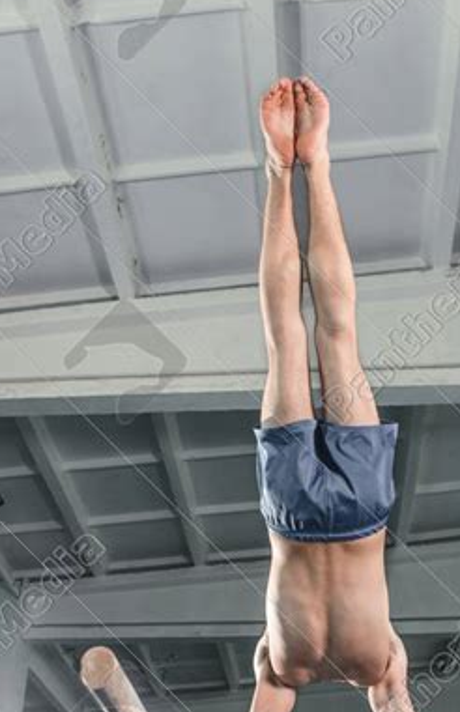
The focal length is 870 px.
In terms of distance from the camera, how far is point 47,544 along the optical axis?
407 inches

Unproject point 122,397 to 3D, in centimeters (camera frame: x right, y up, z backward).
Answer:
(-86, -34, -702)

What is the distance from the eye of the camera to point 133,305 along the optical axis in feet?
23.8

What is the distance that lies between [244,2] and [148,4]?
1.89ft

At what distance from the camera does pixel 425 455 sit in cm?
934

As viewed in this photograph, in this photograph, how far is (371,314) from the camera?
712 centimetres

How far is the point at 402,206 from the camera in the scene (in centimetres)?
683

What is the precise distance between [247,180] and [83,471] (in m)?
4.07

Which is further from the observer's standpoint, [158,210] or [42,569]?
[42,569]

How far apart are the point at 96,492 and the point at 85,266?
3.39 metres

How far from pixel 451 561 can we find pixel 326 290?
25.7 feet

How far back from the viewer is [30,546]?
10.4m

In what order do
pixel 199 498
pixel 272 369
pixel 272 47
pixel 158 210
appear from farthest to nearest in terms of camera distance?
pixel 199 498, pixel 158 210, pixel 272 47, pixel 272 369

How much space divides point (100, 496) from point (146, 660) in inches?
189

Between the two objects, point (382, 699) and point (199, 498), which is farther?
point (199, 498)

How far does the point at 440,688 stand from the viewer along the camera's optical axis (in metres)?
13.3

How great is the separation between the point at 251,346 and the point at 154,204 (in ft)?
4.41

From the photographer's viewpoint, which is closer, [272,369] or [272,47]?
[272,369]

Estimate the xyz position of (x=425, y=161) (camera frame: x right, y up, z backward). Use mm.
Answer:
(1423, 1395, -6504)

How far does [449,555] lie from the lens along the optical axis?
1047cm

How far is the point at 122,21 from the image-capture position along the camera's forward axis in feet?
18.6

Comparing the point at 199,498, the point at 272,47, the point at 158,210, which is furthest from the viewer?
the point at 199,498

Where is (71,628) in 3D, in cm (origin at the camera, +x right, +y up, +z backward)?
(-196, -338, -1058)
